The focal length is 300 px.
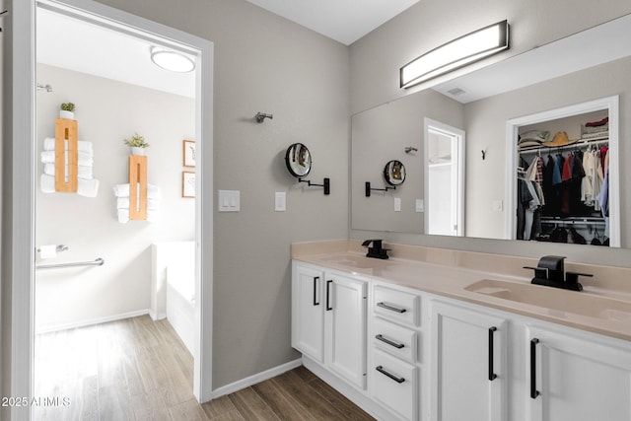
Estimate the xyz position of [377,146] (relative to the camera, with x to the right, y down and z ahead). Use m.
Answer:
(0.47, -0.49, 2.29)

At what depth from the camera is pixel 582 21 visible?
1.34 meters

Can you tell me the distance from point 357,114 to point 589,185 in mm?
1561

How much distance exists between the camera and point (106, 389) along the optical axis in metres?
1.91

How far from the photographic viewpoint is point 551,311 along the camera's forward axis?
103 cm

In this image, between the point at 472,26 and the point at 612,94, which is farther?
the point at 472,26

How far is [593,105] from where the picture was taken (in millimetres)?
1307

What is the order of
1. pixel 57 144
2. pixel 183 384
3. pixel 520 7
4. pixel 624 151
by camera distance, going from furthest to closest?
1. pixel 57 144
2. pixel 183 384
3. pixel 520 7
4. pixel 624 151

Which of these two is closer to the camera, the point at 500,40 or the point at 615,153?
the point at 615,153

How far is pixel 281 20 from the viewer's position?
2.12 m

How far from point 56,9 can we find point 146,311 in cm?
289

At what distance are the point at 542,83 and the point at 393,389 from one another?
167 cm

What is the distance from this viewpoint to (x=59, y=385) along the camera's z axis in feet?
6.44

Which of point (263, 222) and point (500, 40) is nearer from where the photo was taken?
point (500, 40)

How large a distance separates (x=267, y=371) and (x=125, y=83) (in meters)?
3.22

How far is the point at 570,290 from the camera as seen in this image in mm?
1228

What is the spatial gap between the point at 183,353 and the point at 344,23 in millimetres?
2858

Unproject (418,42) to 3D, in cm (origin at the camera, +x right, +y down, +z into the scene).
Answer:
(68, -111, 198)

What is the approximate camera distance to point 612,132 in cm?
126

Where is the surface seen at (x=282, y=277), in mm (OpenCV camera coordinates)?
(-238, 483, 2152)

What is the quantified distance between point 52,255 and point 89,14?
2311mm

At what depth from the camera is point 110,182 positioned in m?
3.11

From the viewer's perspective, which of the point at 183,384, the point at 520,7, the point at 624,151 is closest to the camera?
the point at 624,151
